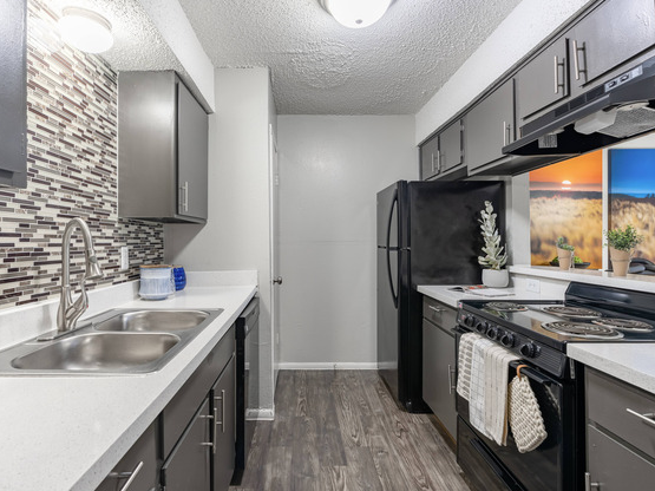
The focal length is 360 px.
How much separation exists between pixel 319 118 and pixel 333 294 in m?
1.68

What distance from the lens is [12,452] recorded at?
536mm

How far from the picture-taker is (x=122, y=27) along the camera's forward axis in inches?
60.6

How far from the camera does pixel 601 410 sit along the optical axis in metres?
1.09

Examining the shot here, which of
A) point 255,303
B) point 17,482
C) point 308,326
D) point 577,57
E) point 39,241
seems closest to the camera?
point 17,482

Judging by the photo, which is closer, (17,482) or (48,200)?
(17,482)

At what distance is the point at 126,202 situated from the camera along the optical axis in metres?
1.92

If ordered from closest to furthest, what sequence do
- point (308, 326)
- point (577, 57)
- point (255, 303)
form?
point (577, 57) → point (255, 303) → point (308, 326)

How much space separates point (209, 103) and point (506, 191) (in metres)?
2.16

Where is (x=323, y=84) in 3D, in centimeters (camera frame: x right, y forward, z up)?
(-3, 282, 125)

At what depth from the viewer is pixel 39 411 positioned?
0.68 meters

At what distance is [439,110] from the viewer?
116 inches

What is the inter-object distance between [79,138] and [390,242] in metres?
2.11

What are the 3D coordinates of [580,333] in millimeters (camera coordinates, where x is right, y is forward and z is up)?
(869, 1291, -303)

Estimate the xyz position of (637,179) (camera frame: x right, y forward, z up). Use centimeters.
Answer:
(209, 255, 44)

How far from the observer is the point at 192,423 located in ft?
3.48

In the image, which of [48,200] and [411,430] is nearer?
[48,200]

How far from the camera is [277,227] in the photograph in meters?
3.21

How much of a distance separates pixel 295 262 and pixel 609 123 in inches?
100

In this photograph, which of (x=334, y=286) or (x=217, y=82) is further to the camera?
(x=334, y=286)

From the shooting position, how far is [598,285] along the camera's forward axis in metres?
1.79

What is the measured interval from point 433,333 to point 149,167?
1.99 m

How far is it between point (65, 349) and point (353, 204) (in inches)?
105
